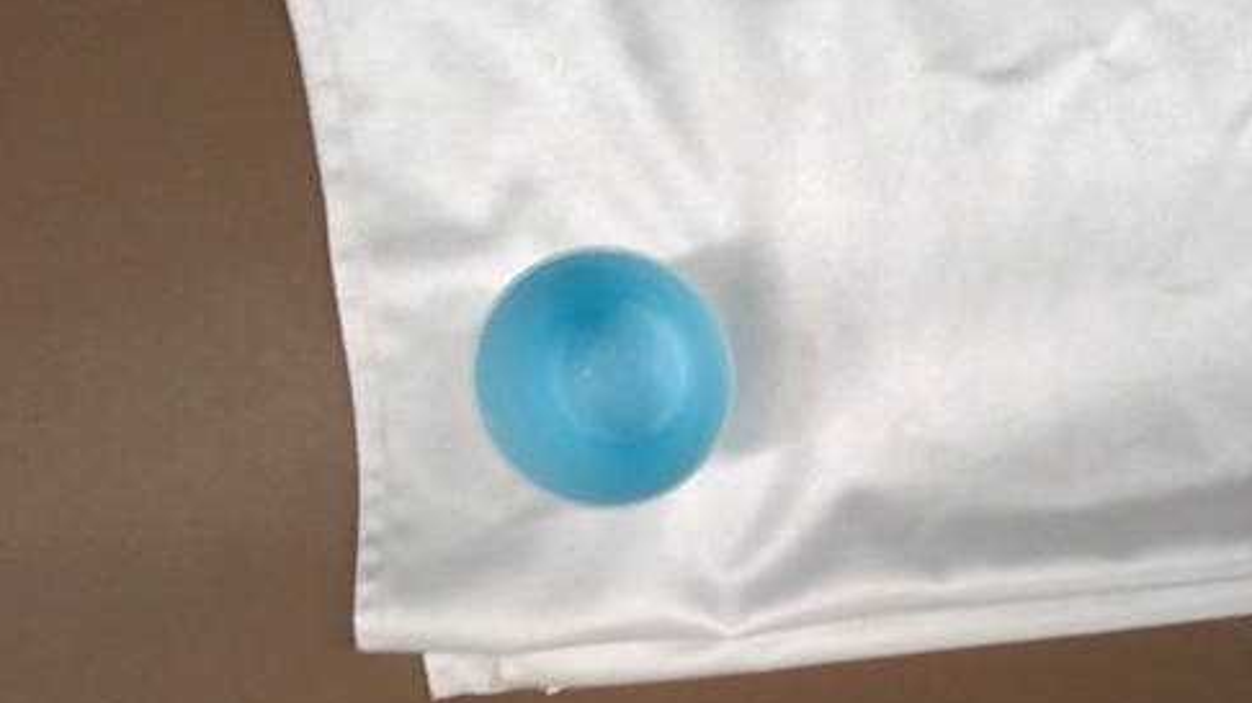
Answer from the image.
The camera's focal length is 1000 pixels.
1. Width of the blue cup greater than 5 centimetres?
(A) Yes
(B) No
A
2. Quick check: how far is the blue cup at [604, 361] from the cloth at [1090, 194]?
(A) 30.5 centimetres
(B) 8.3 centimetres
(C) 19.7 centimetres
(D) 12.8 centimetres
C
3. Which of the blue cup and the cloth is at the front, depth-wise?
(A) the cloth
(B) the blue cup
B
